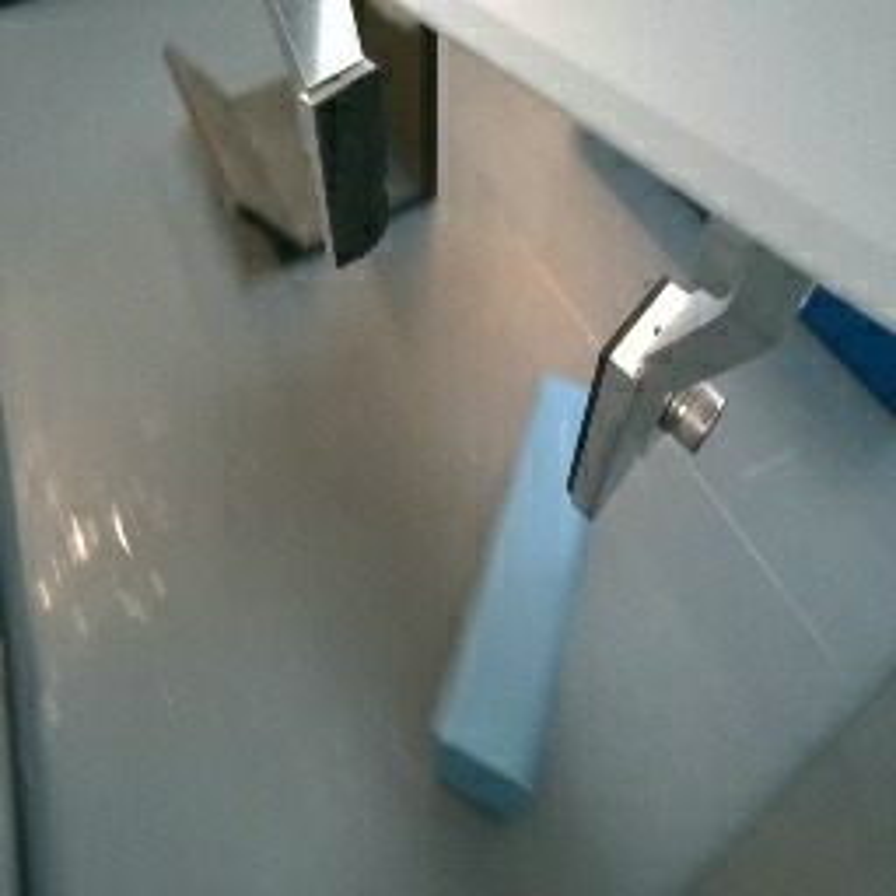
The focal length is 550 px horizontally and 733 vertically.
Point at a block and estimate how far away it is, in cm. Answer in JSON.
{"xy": [491, 715], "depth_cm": 14.3}
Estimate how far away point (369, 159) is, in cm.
17.0
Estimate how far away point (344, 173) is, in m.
0.168
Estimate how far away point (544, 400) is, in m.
0.188
